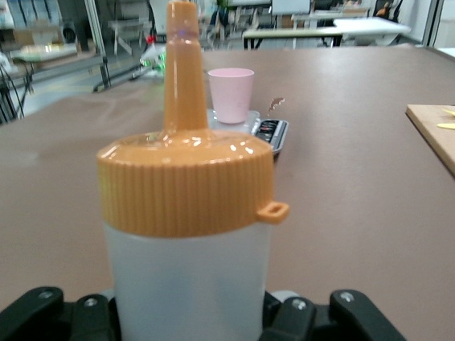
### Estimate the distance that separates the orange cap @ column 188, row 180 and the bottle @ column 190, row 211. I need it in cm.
Roughly 0.7 cm.

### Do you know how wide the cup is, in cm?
It measures about 6.6 cm.

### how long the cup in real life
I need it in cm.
I'd say 10.3 cm.

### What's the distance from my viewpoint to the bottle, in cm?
That's 7.4 cm.

